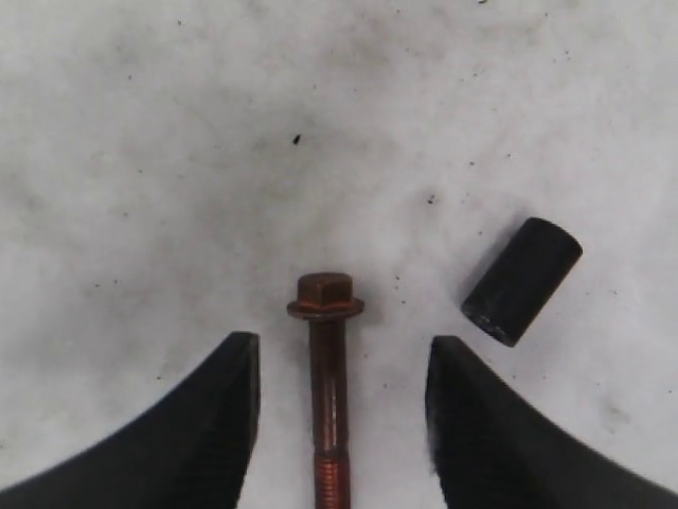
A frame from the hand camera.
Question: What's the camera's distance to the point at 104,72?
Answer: 0.130 metres

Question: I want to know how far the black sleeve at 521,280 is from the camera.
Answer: 0.143 metres

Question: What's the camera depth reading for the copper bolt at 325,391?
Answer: 0.139 metres

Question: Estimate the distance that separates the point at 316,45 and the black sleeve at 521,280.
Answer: 0.085 metres

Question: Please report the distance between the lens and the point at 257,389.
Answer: 0.125 metres

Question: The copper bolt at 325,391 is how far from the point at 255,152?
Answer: 0.066 metres

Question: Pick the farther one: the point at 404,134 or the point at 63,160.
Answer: The point at 404,134

